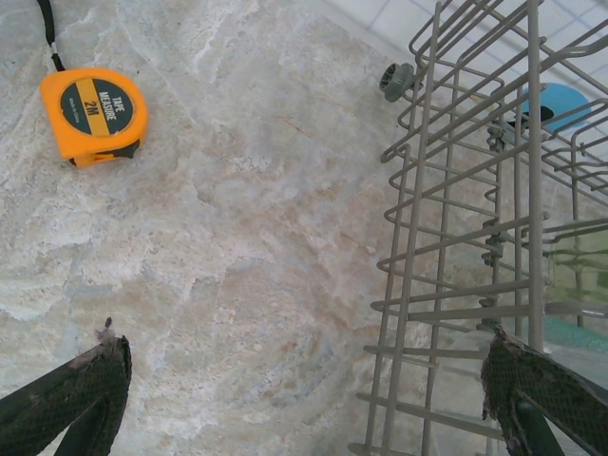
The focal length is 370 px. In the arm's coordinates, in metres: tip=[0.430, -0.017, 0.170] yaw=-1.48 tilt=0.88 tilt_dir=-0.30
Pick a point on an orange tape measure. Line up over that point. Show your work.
Orange tape measure: at (93, 112)
Spot straight below the gripper: (201, 353)
Gap right in the picture ≈ -0.082 m
Gap up in the picture ≈ 0.144 m
Picture right, in the arm's axes = (cos(yaw), sin(yaw)) = (cos(-1.48), sin(-1.48)) = (0.091, -0.996)
Picture up, in the arm's axes = (-sin(yaw), cos(yaw)) = (0.996, 0.091)
Move = gap right × picture right + gap up × picture up = -0.082 × (0.091, -0.996) + 0.144 × (0.996, 0.091) = (0.136, 0.095) m
Target = tip + move = (0.430, -0.017) + (0.136, 0.095) = (0.566, 0.078) m
Length of the move = √(0.136² + 0.095²) = 0.166 m
Lined up already (within 0.02 m)? 0.166 ≥ 0.02, so no
